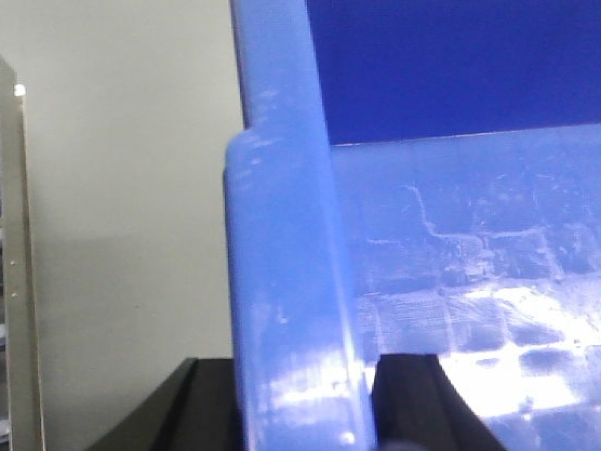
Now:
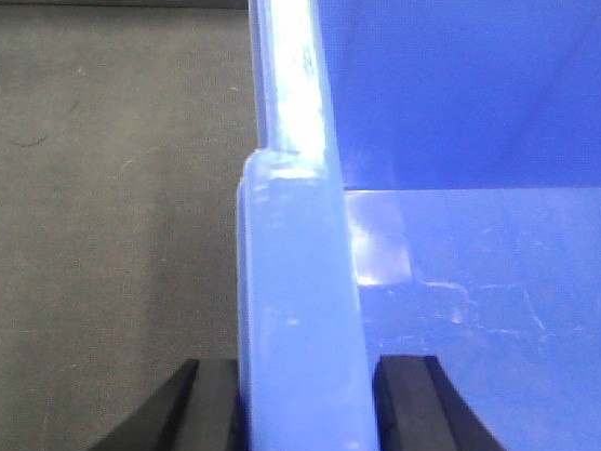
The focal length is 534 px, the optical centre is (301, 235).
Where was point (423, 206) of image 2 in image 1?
[436, 157]
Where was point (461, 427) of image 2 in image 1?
on the gripper
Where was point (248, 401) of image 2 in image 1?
on the gripper
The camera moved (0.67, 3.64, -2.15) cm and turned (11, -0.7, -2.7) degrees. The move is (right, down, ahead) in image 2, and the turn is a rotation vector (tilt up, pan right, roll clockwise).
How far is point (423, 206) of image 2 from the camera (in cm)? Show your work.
Same point in image 1: (436, 157)
Lens distortion: small
Without the rotation = (436, 157) rotated by (-11, 0.7, 2.7) degrees = (443, 267)
Shift in y = 267 - 206 = 61 px
Pixels from centre = 267 - 235 = 32 px
Depth = (focal length * move down - pixels from centre * move ahead) / shift = (534 * 3.64 - 32 * (-2.15)) / 61 = (1943.76 - (-68.8)) / 61 = 2012.56 / 61 = 33.0 cm
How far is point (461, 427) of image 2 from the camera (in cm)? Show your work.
Same point in image 1: it moves with the camera, so can't triangulate
Estimated depth ≈ 8.6 cm
